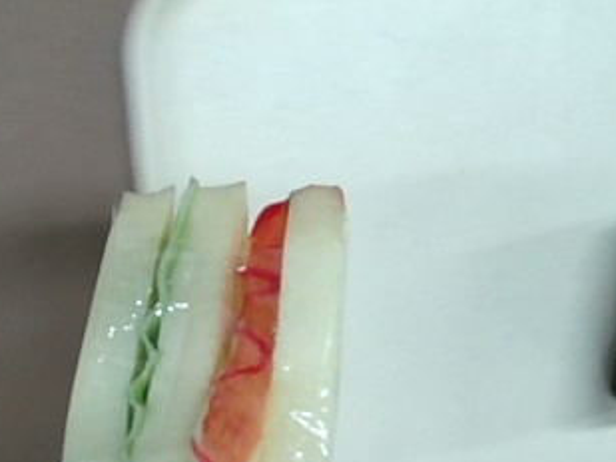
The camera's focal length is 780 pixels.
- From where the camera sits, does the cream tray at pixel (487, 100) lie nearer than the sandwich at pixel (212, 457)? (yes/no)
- No.
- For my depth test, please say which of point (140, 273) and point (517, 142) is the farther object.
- Point (517, 142), by depth.
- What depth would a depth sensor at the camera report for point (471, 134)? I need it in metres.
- Maybe 0.277 m.
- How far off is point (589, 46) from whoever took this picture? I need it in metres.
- Estimated at 0.276 m.
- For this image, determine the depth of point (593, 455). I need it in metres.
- Roughly 0.300 m from the viewpoint.
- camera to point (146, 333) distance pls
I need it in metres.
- The depth is 0.136 m.
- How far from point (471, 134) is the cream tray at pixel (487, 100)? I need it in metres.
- Best guess: 0.012 m.
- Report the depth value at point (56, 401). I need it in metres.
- 0.282 m.
